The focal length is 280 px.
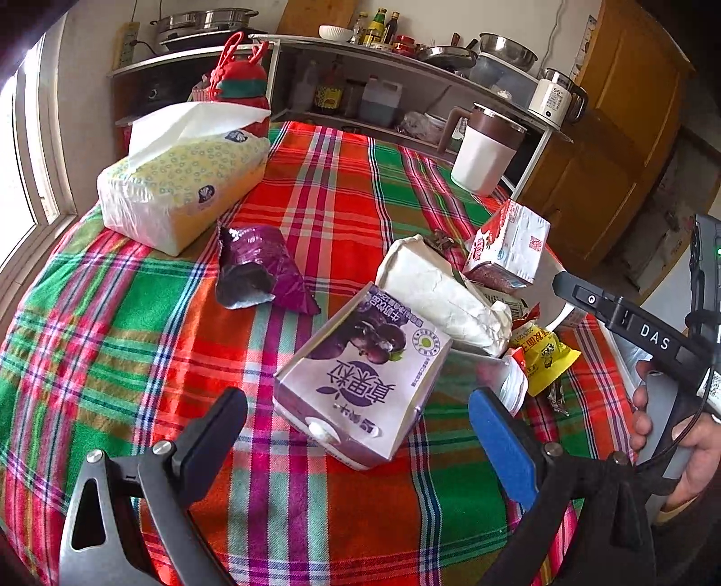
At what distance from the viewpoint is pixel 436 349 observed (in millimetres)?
123

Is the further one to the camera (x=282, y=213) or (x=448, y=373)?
(x=282, y=213)

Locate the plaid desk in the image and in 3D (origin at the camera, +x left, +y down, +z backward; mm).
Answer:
(135, 370), at (116, 32, -109)

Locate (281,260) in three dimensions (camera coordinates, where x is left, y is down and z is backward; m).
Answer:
(0.038, -0.025, -0.137)

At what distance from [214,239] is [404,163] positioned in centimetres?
30.7

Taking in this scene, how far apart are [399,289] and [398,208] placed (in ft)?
0.499

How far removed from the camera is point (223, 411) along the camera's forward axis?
8.4 cm

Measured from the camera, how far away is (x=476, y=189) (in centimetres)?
36.5

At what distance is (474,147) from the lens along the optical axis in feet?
1.062

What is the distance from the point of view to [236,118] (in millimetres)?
183

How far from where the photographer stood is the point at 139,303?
13.5cm

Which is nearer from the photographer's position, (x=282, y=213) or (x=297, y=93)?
(x=282, y=213)

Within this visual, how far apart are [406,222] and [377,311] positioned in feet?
0.517

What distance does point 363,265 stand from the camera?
20.0 centimetres

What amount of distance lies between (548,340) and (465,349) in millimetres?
74

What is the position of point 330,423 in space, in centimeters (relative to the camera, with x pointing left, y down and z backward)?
(0.9, 3.8, -8.8)

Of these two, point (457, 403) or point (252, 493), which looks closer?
point (252, 493)

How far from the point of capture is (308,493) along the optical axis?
99 mm
